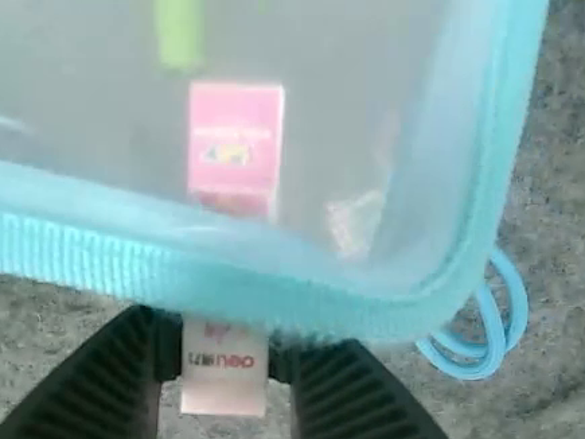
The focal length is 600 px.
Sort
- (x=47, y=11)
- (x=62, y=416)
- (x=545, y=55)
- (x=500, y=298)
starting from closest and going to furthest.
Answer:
(x=62, y=416)
(x=47, y=11)
(x=545, y=55)
(x=500, y=298)

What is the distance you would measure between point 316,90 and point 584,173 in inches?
3.86

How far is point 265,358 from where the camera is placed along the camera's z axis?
0.117 metres

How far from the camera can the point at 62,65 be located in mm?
163

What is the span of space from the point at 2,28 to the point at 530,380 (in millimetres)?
218

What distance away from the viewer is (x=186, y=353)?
0.381 feet

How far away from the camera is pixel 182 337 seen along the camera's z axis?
116 mm

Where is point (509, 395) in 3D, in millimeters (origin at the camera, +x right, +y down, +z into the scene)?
(84, 68, 242)

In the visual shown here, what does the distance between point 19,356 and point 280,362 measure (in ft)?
0.502

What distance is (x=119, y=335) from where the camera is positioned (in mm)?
108

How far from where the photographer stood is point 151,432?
0.098 meters

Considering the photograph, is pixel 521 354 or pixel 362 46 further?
pixel 521 354

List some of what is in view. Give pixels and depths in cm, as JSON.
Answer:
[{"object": "pink eraser", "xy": [225, 383], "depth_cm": 11.7}]

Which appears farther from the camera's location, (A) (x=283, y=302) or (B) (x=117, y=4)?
(B) (x=117, y=4)

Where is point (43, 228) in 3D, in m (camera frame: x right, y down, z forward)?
(-0.045, 0.002, 0.109)

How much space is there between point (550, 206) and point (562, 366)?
0.068 metres

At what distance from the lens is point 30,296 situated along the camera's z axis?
218 mm

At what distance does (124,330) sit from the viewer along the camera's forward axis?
0.110 meters
